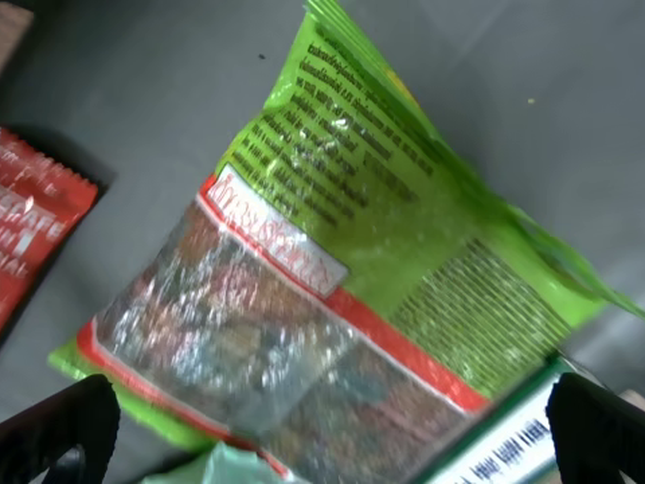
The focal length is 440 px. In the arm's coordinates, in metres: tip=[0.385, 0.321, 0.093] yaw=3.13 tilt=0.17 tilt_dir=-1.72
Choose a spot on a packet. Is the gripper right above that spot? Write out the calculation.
Packet: at (354, 296)
Where the gripper would land: (329, 307)
Error right in the picture ≈ 0.008 m
Error up in the picture ≈ 0.004 m
Picture right, in the arm's axes = (cos(yaw), sin(yaw)) = (cos(3.13), sin(3.13)) = (-1.000, 0.012)
Picture up, in the arm's axes = (-sin(yaw), cos(yaw)) = (-0.012, -1.000)
Move = error right × picture right + error up × picture up = 0.008 × (-1.000, 0.012) + 0.004 × (-0.012, -1.000) = (-0.008, -0.004) m
Goal = tip + move = (0.385, 0.321) + (-0.008, -0.004) = (0.377, 0.317) m
Length of the move = √((-0.008)² + (-0.004)²) = 0.009 m
Lined up (within 0.02 m)? 0.009 < 0.02, so yes
